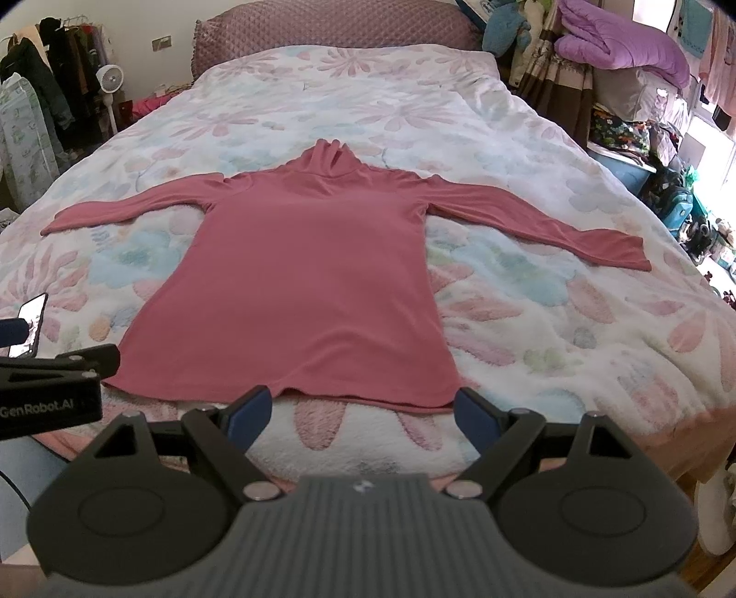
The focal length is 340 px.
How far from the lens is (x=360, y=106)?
103.6 cm

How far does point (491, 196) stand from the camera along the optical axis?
611mm

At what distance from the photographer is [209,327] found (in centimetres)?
36.8

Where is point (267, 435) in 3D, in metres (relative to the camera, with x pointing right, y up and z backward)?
(-0.085, -0.113, -0.286)

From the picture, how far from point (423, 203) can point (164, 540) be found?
0.593m

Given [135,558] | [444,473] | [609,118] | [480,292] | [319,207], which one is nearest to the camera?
[135,558]

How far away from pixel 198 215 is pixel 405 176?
0.408m

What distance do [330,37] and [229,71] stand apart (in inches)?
25.21

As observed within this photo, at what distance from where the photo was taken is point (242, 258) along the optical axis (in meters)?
0.452

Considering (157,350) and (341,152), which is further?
(341,152)

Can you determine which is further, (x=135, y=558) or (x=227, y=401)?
(x=227, y=401)

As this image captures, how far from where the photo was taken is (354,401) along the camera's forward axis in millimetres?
312

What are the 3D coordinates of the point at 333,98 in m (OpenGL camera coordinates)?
(-0.111, 0.793, -1.121)

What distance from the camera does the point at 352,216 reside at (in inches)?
21.01

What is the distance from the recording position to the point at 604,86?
1213 millimetres

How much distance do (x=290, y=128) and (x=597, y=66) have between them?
1.610 metres

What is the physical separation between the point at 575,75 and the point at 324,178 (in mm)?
1735

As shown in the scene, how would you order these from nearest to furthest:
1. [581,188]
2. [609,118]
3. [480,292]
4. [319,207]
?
[480,292] → [319,207] → [581,188] → [609,118]

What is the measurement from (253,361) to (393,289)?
190 mm

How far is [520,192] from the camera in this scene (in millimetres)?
637

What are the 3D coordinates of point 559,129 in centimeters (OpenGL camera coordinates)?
(69.0, 62.9, -94.3)

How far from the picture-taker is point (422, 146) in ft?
2.575

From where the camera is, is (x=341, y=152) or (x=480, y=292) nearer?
(x=480, y=292)
